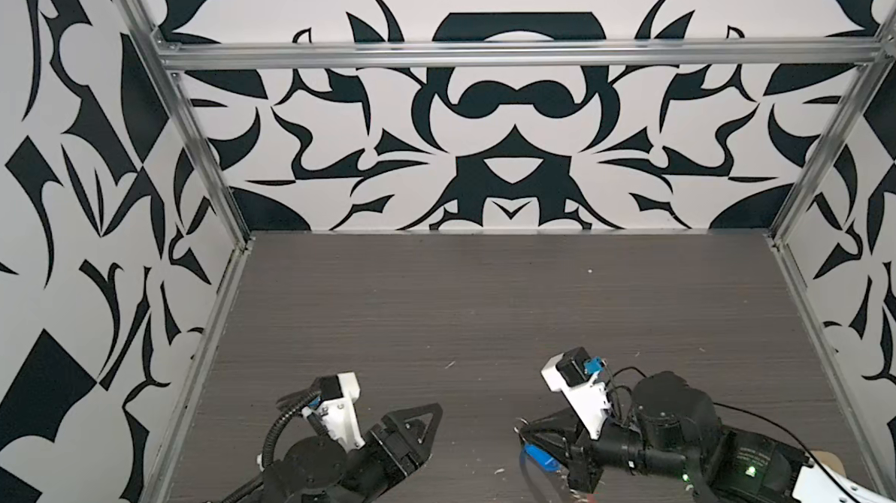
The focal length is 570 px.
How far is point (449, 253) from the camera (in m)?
1.255
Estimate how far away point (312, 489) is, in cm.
49.2
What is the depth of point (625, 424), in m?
0.605
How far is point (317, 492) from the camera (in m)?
0.496
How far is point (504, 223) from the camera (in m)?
1.262
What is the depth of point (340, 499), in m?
0.533
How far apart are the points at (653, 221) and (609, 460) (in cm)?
77.5
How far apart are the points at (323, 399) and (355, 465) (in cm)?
8.2
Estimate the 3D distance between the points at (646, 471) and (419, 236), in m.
0.779
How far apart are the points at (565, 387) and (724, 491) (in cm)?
17.7
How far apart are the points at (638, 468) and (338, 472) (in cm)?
29.9
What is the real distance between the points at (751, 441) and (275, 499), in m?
0.439
